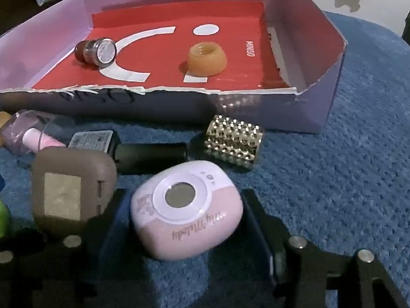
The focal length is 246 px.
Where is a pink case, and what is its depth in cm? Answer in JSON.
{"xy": [187, 215], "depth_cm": 9.8}
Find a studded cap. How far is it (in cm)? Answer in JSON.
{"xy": [234, 142], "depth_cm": 13.0}
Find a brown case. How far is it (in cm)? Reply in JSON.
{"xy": [71, 190], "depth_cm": 10.5}
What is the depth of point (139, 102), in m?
0.155
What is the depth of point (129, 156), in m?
0.138
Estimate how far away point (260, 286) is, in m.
0.091
